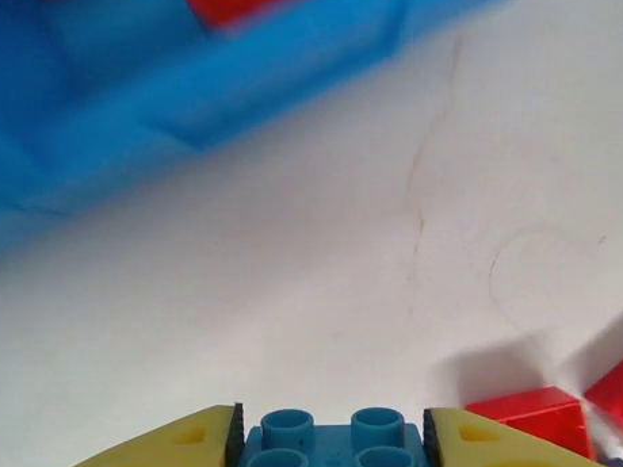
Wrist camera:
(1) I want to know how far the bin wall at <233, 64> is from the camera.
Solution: About 0.132 meters.
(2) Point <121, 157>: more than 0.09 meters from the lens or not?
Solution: Yes.
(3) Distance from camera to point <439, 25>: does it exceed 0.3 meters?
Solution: No.
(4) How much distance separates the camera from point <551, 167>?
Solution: Roughly 0.182 meters from the viewpoint.
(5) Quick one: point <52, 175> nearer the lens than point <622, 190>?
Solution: Yes.
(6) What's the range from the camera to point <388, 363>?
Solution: 0.180 meters from the camera.
